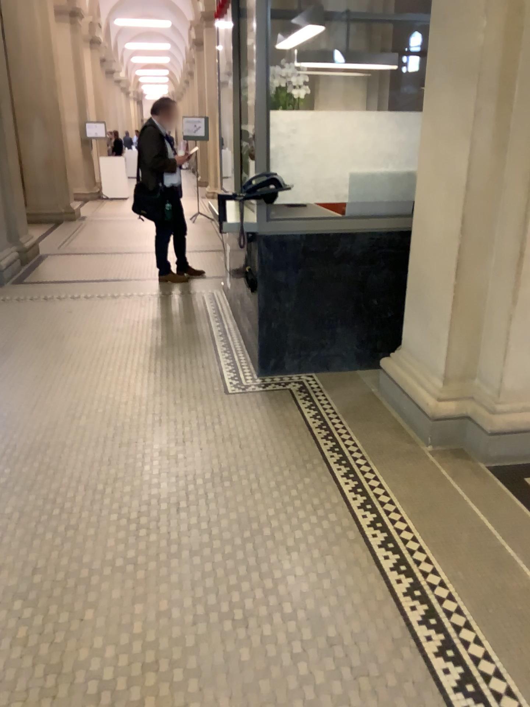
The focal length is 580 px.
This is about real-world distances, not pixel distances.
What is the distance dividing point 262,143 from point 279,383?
4.72 feet

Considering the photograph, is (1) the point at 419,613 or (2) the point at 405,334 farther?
(2) the point at 405,334

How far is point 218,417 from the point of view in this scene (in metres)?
3.24

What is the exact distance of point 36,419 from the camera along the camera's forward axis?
3205 mm

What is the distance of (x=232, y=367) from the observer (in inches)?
153

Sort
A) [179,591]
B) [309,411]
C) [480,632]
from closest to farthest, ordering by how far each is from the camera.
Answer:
1. [480,632]
2. [179,591]
3. [309,411]

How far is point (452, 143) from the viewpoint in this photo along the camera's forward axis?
2668mm

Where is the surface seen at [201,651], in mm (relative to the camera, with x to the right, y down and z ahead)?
(-193, 899, 1748)

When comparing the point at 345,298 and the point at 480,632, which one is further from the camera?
the point at 345,298

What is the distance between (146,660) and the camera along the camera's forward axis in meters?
1.72

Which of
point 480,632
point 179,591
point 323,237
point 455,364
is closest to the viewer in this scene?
point 480,632

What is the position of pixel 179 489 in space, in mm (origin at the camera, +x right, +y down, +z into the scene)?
(-381, 604, 2568)

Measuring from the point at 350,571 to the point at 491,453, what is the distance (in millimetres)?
1044

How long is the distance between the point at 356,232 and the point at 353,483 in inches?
64.6

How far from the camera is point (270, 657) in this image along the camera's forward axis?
173 centimetres

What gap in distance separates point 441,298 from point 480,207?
0.46 meters

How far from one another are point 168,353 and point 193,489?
5.70 ft

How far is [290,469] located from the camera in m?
2.72

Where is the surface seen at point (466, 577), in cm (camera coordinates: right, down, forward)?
(70, 79, 203)

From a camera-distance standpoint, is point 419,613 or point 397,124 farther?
point 397,124

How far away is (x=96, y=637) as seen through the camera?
5.89 ft

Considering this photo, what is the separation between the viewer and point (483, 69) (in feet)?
8.18

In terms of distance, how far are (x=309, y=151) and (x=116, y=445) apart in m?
1.97
